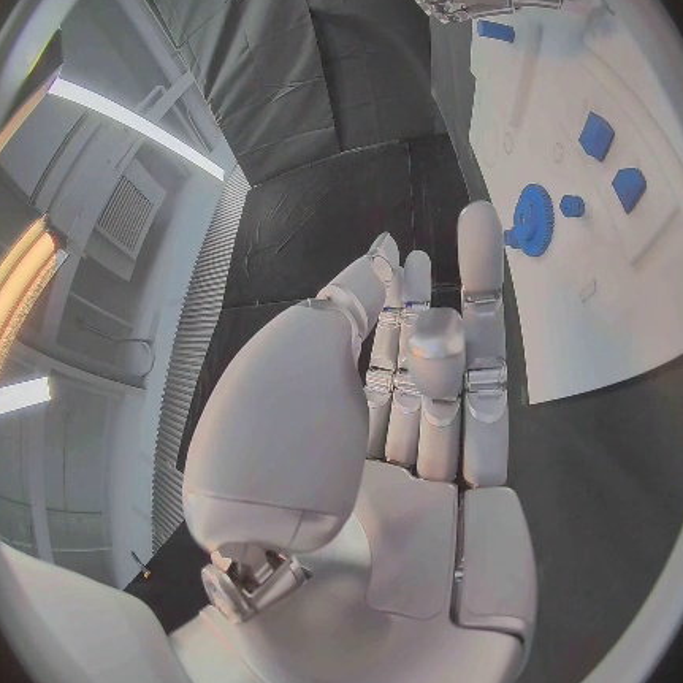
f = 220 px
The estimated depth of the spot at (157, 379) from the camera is 154 centimeters.
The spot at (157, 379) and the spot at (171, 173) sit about 205 centimeters from each other.
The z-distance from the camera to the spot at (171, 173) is 192 centimeters.
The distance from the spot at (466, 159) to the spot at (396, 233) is 51 centimeters.
